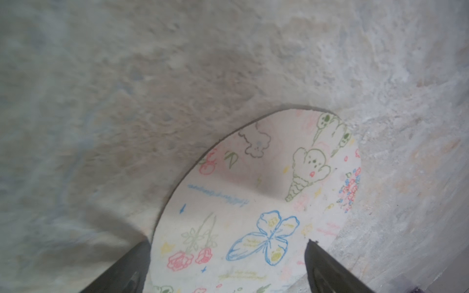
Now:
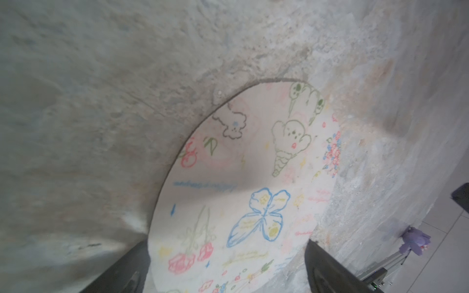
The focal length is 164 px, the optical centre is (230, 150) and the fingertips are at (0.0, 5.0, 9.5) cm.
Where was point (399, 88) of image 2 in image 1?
[450, 152]
